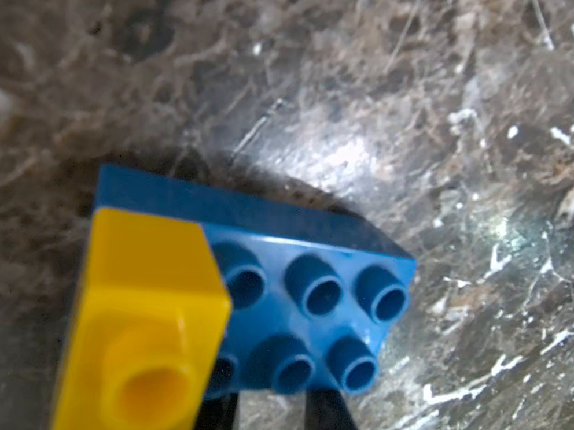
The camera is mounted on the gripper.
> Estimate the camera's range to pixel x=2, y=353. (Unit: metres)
0.077 metres
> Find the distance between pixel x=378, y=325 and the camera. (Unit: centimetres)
8.2 centimetres
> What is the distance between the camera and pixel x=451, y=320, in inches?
5.2 inches
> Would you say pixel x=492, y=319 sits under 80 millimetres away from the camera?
nope
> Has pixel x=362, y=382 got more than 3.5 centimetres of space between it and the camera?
yep
